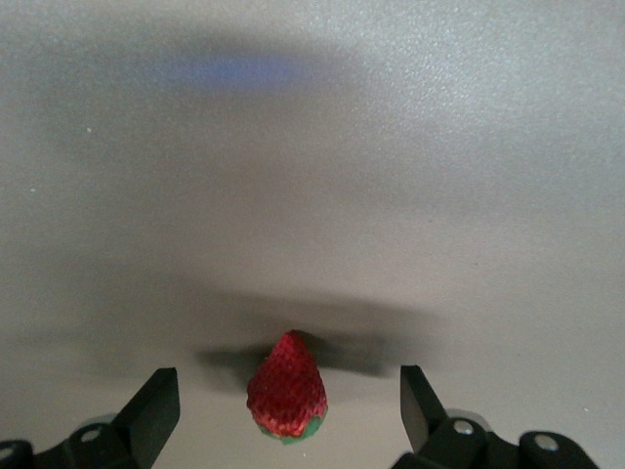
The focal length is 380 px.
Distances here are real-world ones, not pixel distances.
Give me the direct distance from point (395, 34) to point (393, 127). No need to be exact.
Answer: 1 inch
Point (362, 56) closer than point (377, 314)? Yes or no?
Answer: Yes
Point (8, 351): how much farther than point (562, 175)? No need to be exact.
Answer: 1 inch
What distance is point (395, 34) from the camera at? No need to be exact.
Answer: 4 inches
what is distance of point (393, 127) to the camera
No need to be exact.
Answer: 5 inches
Could you tell me how far apart point (377, 314) and point (153, 95) really are? No need to be exact.
Answer: 4 inches
